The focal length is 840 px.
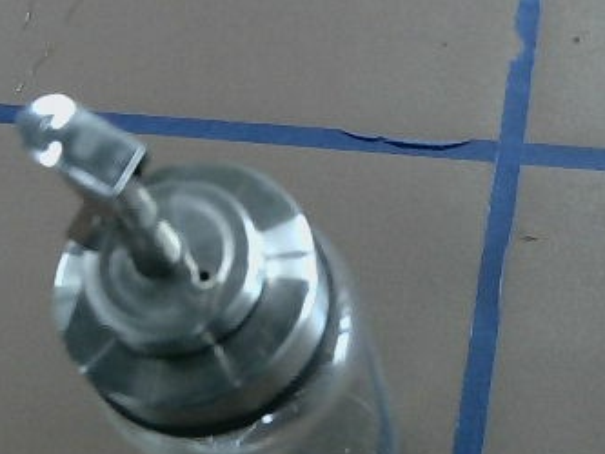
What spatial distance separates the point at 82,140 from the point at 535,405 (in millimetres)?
220

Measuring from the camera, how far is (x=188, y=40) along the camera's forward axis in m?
0.401

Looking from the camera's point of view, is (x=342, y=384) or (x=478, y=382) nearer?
(x=342, y=384)

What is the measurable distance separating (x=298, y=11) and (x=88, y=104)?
108 mm

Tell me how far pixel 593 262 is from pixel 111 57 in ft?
0.782

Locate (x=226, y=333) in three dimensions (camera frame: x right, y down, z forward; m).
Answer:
(-0.013, 0.019, 0.146)

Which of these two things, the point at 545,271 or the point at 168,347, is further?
the point at 545,271

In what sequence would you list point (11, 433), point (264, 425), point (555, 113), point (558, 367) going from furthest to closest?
point (555, 113)
point (11, 433)
point (558, 367)
point (264, 425)

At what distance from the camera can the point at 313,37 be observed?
1.276 feet

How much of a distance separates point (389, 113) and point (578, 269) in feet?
0.337

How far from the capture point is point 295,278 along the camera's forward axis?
151 millimetres

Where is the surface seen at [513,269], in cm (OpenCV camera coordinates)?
(7.9, 1.6, 32.0)

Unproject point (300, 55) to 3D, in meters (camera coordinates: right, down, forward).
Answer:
(-0.001, -0.078, 0.385)

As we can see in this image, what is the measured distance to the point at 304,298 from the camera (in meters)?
0.151

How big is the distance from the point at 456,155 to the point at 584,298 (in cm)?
7.8

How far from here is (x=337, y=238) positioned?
0.339m

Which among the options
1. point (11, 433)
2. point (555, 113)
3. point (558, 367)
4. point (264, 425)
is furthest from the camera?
point (555, 113)

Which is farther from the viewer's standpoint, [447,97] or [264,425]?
[447,97]

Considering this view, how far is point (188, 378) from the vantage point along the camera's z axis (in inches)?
5.82

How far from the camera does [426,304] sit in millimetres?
319

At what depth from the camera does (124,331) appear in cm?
14.6

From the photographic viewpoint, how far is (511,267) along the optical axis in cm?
32.0

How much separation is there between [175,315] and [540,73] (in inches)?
10.16
